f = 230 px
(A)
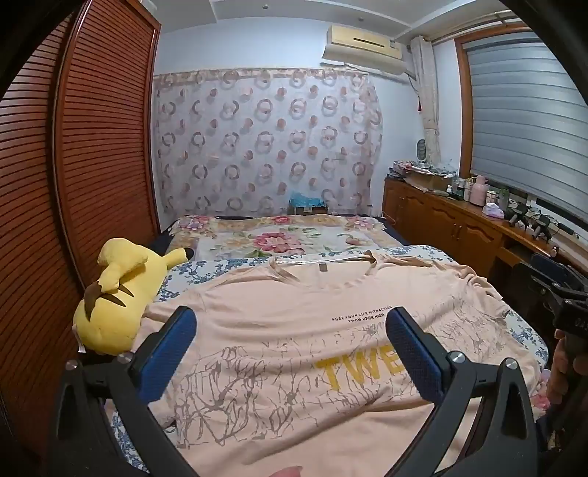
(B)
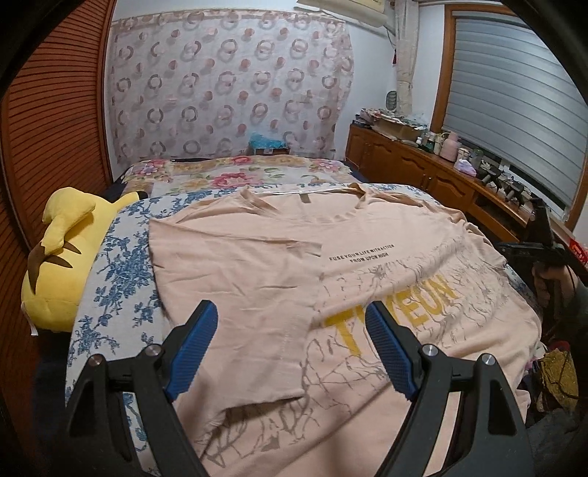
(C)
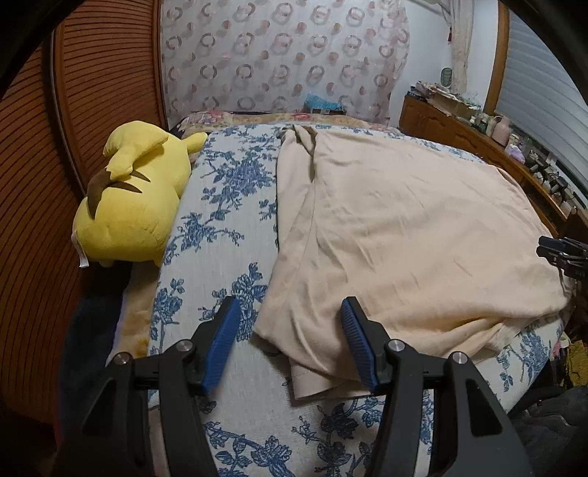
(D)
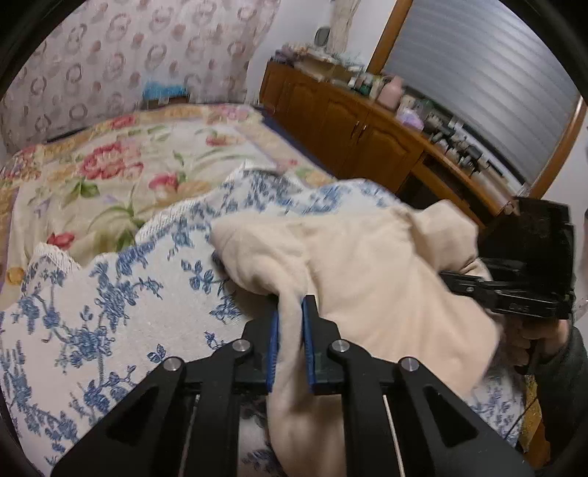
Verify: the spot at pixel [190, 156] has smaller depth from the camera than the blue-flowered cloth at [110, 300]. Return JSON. {"answer": false}
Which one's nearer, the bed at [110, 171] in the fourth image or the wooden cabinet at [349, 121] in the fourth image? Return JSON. {"answer": "bed"}
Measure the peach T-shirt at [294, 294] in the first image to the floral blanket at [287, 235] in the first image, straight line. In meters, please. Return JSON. {"answer_m": 0.96}
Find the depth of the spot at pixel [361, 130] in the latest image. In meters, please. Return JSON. {"answer_m": 1.15}
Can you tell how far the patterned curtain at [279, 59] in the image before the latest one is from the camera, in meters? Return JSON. {"answer_m": 1.45}
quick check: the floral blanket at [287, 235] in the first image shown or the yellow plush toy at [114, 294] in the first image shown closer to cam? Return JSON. {"answer": "yellow plush toy"}
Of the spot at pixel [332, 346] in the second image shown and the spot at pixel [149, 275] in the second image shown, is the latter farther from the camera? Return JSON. {"answer": true}
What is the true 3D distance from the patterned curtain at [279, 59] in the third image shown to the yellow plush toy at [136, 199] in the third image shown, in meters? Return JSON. {"answer_m": 1.88}
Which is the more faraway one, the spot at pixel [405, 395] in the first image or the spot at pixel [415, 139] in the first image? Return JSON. {"answer": "spot at pixel [415, 139] in the first image"}
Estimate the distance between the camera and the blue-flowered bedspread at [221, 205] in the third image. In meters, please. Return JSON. {"answer_m": 0.20}
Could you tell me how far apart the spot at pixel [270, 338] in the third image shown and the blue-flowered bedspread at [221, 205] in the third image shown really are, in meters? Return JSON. {"answer_m": 0.13}
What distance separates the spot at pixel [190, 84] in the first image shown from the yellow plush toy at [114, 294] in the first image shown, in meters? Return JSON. {"answer_m": 2.06}
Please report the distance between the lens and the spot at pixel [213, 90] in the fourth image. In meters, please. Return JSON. {"answer_m": 1.41}
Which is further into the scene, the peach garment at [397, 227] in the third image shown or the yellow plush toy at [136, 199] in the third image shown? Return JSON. {"answer": "yellow plush toy"}
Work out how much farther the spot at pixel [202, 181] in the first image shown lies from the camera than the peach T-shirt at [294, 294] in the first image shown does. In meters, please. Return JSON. {"answer_m": 1.62}
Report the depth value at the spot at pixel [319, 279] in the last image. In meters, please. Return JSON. {"answer_m": 0.13}
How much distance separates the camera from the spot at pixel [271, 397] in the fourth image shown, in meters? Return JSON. {"answer_m": 0.09}
